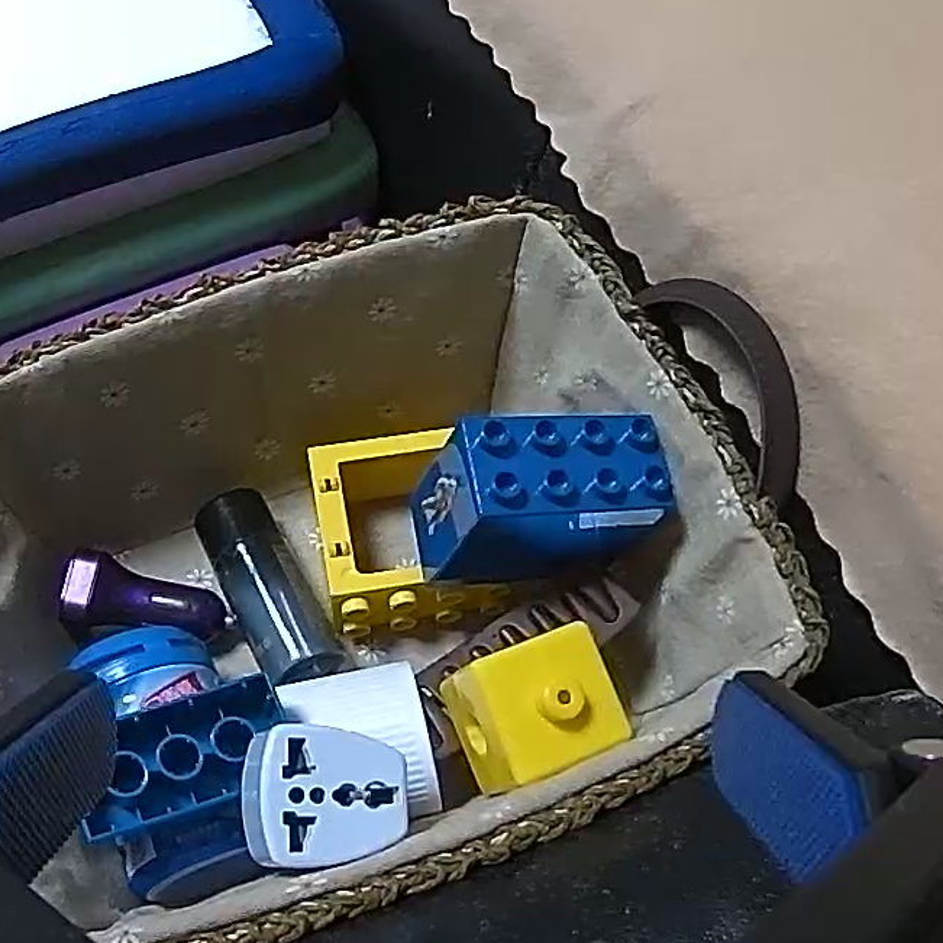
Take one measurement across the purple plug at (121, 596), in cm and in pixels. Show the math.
True size ≈ 5.3 cm
Endpoints: (60, 596), (219, 596)
Apparent size = 219 - 60 = 159 px
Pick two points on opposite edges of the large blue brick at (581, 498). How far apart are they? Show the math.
True size ≈ 7.9 cm
Endpoints: (410, 498), (675, 498)
Apparent size = 675 - 410 = 265 px
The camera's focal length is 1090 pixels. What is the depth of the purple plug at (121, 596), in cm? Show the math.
Depth = focal length · true size / apparent size = 1090 · 5.3 / 159 = 36.3 cm
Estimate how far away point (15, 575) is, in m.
0.32
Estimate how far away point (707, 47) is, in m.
0.34
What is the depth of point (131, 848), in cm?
28.1
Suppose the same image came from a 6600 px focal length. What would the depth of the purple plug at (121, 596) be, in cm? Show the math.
Depth = focal length · true size / apparent size = 6600 · 5.3 / 159 = 220.0 cm
